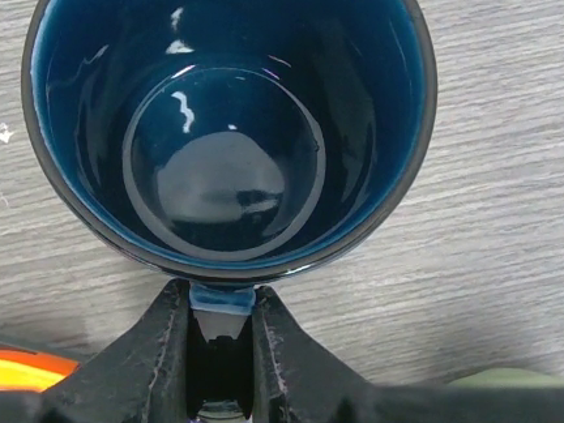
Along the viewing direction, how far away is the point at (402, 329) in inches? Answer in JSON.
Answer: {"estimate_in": 8.8}
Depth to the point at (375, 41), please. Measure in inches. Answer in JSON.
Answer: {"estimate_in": 5.2}
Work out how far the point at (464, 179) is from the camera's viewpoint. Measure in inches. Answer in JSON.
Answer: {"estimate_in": 9.0}
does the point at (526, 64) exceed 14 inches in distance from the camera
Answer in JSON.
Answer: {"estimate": false}
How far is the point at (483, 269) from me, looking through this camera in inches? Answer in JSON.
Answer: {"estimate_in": 9.0}
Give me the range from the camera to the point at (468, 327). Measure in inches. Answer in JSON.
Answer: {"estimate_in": 9.0}
